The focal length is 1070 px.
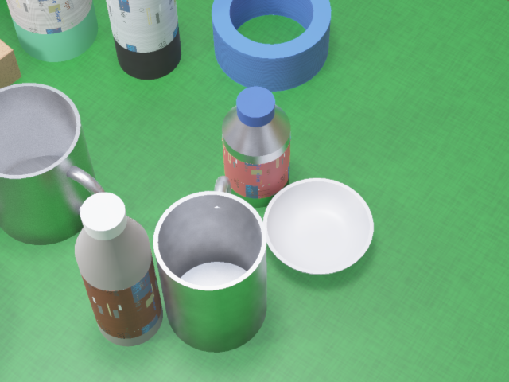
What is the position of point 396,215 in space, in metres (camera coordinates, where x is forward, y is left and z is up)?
(0.910, -0.120, -0.021)

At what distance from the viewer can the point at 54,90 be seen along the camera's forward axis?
85.4 cm

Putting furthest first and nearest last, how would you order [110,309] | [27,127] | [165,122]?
[165,122] > [27,127] > [110,309]

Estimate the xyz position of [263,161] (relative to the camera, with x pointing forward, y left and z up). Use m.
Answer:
(0.855, -0.007, 0.024)

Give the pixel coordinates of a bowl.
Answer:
(318, 226)

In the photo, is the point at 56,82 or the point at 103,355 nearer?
the point at 103,355

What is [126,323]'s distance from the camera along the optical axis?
814mm

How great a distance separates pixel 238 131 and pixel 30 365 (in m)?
0.246

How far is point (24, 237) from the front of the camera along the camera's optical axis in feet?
2.923

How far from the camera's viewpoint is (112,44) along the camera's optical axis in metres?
1.011

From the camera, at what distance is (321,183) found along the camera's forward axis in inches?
35.49

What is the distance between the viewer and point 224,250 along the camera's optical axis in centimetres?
86.6

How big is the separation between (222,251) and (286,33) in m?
0.253

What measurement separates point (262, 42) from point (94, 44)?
158 millimetres

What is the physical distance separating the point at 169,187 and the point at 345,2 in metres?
0.263

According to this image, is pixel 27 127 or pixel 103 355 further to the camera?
pixel 27 127

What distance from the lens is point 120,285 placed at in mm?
761

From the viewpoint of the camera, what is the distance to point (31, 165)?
36.87 inches
